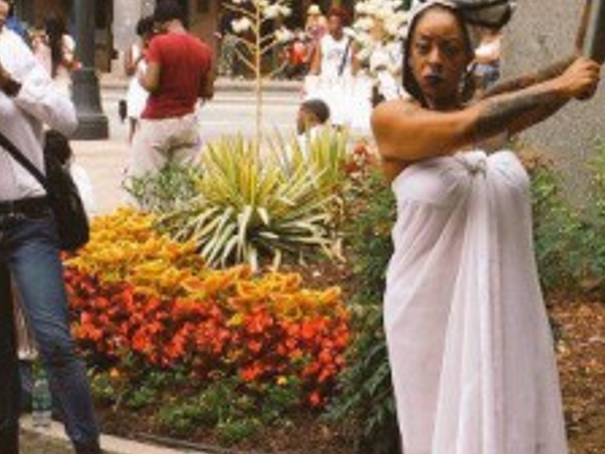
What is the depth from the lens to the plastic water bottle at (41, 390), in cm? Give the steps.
Opposite edges: (39, 364), (39, 424)
Real size across the line of sight ≈ 25.5 cm
Apparent size = 424 − 364 = 60 px
Focal length ≈ 1710 px
Distance from the camera = focal length × real size ÷ apparent size = 1710 × 25.5 ÷ 60 = 726.8 cm
